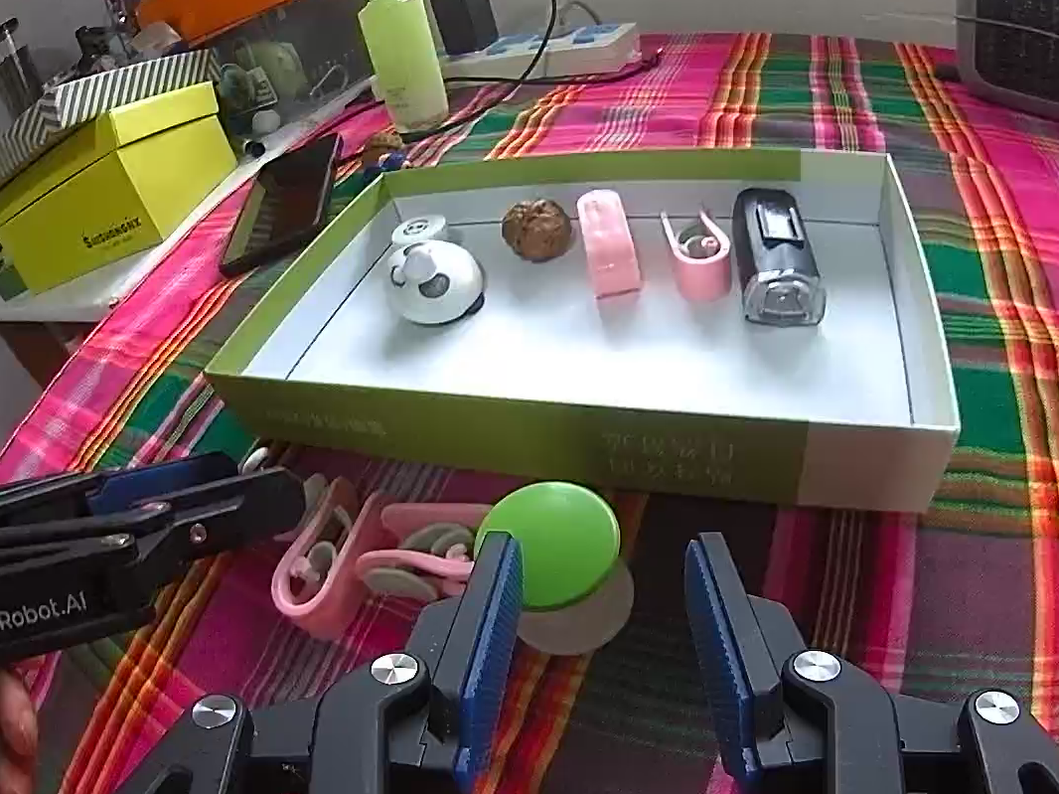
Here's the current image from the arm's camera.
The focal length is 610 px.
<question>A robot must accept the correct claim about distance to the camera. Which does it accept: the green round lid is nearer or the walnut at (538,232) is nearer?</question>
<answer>the green round lid is nearer</answer>
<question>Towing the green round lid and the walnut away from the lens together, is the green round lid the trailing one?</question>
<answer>yes</answer>
